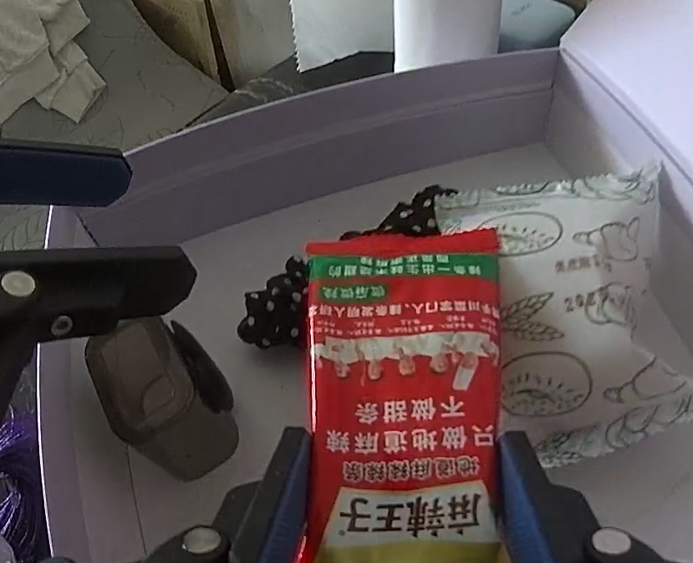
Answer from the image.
Prompt: quick q: the red packet at (405, 415) farther from cam than the spot at pixel (262, 336)?
A: Yes
B: No
Response: B

Prompt: Depth of the white packet at (580, 332) from the viewer?
A: 23 cm
B: 13 cm
Response: B

Prompt: Which is closer to where the photo was taken from, the dark case at (154, 398) or the spot at pixel (508, 451)?
A: the dark case at (154, 398)
B: the spot at pixel (508, 451)
Response: B

Prompt: Is the spot at pixel (567, 94) located more distant from the camera compared to the spot at pixel (448, 457)?
A: No
B: Yes
Response: B

